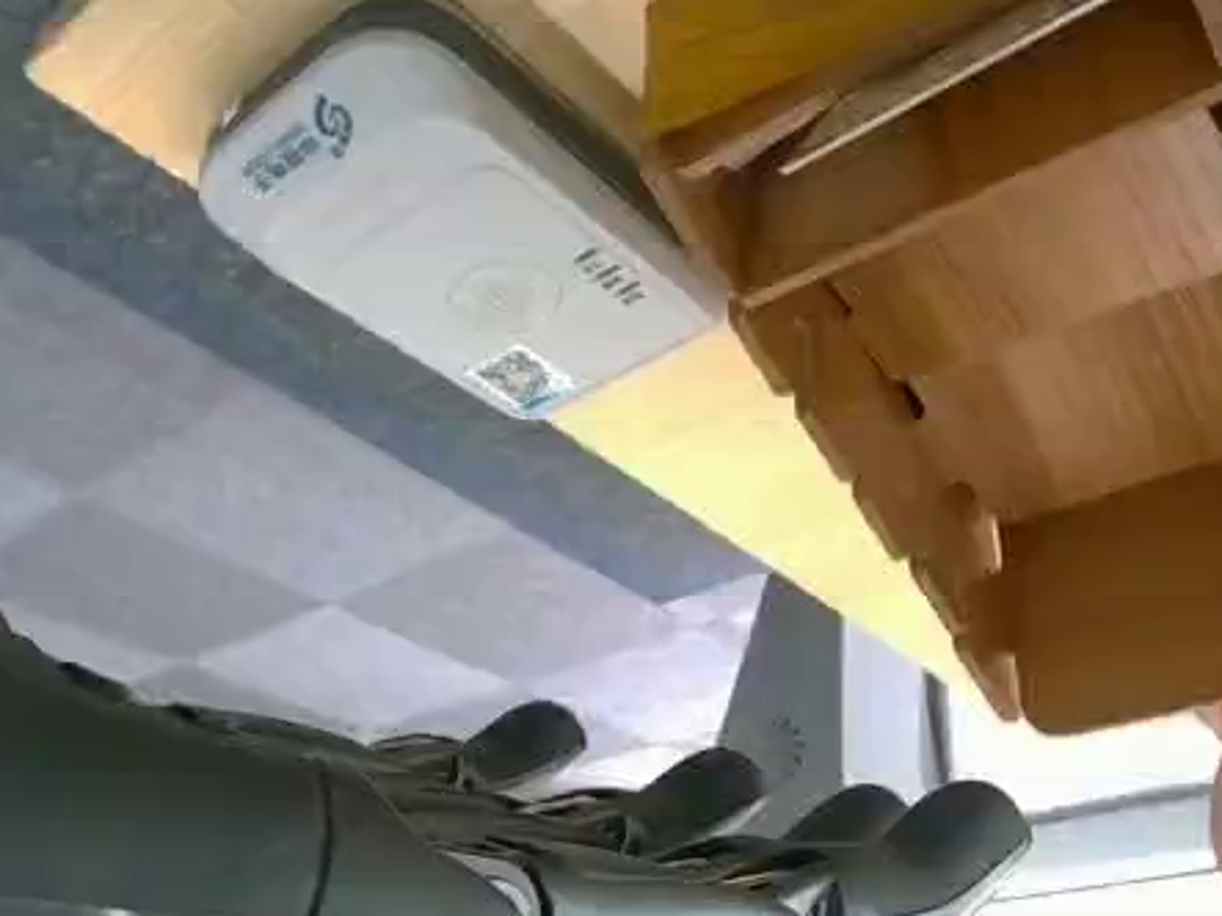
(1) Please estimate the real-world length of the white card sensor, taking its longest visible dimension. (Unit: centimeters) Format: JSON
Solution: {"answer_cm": 12.0}
